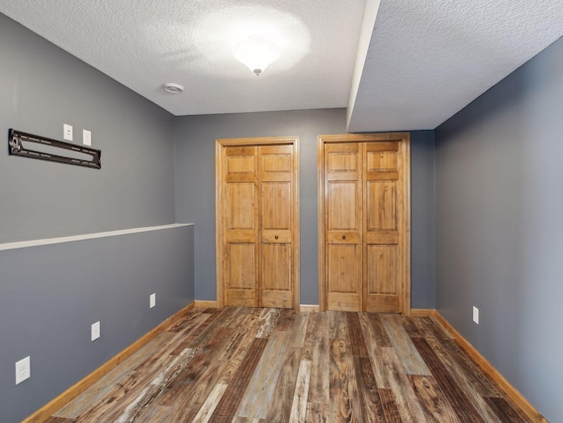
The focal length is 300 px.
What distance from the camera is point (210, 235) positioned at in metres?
3.71

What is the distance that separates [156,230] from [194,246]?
0.82 meters

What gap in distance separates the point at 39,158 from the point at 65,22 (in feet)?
2.82

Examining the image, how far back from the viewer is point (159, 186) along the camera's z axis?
3.39 meters

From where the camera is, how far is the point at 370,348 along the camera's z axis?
258 cm

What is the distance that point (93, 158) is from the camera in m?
2.43

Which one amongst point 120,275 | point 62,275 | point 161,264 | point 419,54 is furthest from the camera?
point 161,264

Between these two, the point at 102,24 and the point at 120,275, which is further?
the point at 120,275

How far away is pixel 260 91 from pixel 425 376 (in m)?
2.82

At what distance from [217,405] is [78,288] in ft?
3.98

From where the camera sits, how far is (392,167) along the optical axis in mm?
3391

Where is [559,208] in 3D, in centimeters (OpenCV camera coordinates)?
(143, -2, 148)

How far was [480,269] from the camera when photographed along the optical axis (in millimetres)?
2306

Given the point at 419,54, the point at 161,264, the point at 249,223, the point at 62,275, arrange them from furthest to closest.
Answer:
the point at 249,223 > the point at 161,264 > the point at 62,275 > the point at 419,54

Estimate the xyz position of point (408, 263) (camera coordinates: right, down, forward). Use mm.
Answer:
(1451, 588, 3341)

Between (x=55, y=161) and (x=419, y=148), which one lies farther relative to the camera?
(x=419, y=148)

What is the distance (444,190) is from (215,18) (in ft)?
8.63

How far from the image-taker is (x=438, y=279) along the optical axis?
3225mm

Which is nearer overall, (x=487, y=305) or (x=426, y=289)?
(x=487, y=305)

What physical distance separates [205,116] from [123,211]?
1573mm

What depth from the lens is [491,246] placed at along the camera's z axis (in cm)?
214

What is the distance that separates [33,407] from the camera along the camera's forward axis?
1742 mm

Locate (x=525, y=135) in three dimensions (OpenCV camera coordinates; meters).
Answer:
(1.47, -0.46, 1.74)
